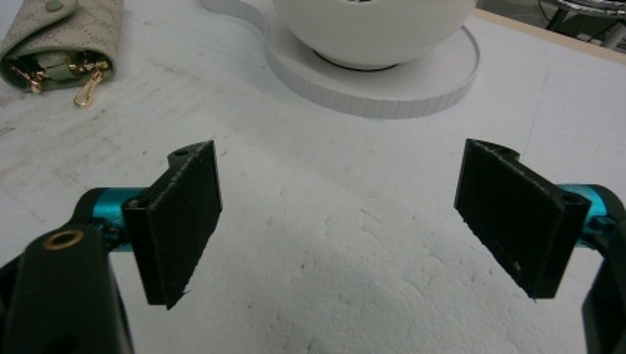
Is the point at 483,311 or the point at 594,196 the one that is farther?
the point at 483,311

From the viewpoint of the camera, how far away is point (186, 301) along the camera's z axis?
5.08 inches

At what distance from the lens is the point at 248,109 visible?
205 mm

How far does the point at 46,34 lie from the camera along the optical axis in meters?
0.196

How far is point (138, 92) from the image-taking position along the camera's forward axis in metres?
0.209

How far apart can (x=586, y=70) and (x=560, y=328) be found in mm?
238

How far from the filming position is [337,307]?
0.436 feet

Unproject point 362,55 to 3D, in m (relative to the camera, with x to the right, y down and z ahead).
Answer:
(0.030, -0.073, 0.192)

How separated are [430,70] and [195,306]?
207mm

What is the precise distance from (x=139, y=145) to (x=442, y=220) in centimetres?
16.9

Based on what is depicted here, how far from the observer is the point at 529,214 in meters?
0.078

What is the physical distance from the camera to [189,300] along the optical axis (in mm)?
130

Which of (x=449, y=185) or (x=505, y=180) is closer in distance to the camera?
(x=505, y=180)

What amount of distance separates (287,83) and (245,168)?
0.257 ft

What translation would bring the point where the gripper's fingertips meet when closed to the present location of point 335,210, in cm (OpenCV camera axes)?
(0.3, 1.0, 5.0)

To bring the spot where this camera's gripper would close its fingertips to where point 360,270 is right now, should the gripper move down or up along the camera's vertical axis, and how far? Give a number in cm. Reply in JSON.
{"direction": "down", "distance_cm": 3.6}

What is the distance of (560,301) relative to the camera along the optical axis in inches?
5.50

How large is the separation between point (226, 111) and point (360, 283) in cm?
13.2

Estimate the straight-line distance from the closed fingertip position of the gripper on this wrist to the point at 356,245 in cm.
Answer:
4.8

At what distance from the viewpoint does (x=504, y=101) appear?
230 millimetres

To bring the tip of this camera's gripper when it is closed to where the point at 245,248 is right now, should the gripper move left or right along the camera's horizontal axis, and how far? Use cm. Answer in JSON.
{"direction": "left", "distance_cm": 3.9}

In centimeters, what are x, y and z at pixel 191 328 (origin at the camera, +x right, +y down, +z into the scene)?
(-4.7, 5.9, 12.4)

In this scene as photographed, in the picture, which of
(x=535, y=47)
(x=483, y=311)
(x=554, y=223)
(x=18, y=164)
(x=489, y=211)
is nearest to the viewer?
(x=554, y=223)

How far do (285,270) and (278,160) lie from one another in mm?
64

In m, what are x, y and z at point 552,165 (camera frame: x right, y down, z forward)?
(0.146, -0.006, 0.193)

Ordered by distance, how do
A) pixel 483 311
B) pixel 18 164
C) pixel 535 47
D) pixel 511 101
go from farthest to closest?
1. pixel 535 47
2. pixel 511 101
3. pixel 18 164
4. pixel 483 311

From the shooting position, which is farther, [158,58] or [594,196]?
[158,58]
